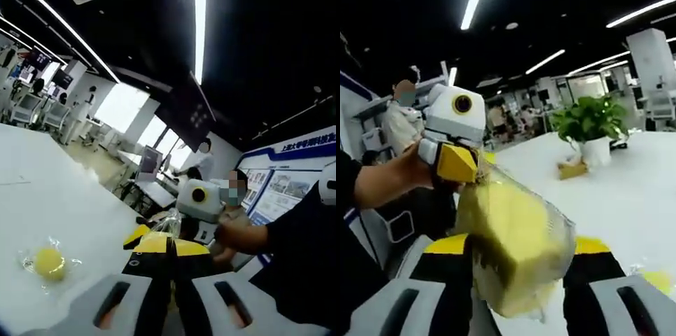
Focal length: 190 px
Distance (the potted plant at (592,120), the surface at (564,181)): 27.9 cm
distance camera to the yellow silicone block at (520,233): 7.4 cm
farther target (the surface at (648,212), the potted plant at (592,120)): The potted plant at (592,120)
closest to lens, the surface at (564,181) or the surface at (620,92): The surface at (564,181)
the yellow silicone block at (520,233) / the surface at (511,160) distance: 133.0 cm
